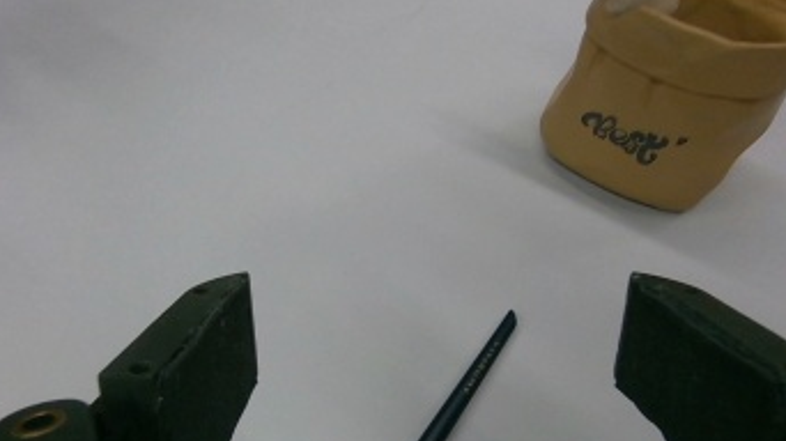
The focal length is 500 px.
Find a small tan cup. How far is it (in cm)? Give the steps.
Pixel: (665, 102)
Edges: (587, 31), (776, 114)
Size in pixels = √((776 − 587)² + (114 − 31)²) = 206 px
Physical size ≈ 7.1 cm
Distance from the camera = focal length × physical size / size in pixels = 500 × 7.1 / 206 = 17.2 cm
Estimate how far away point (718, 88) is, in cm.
16.0
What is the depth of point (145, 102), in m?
0.27
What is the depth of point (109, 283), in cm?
20.3
